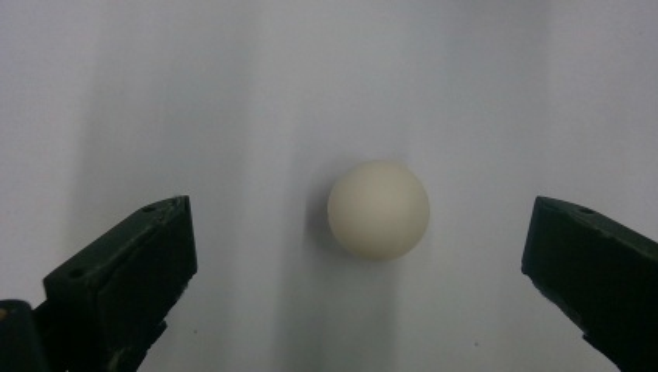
the white ball width estimate (cm) = 3.9
